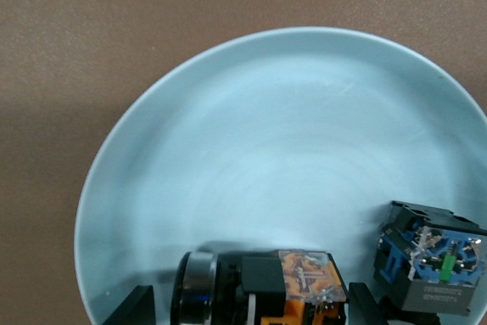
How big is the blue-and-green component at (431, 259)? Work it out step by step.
True size: about 4.7 cm
Edge pixels: (418, 311), (444, 209)
Apparent size = sqrt((444 - 418)^2 + (311 - 209)^2) = 105 px
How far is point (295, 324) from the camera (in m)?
0.12
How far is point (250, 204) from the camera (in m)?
0.15
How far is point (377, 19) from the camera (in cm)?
13.6
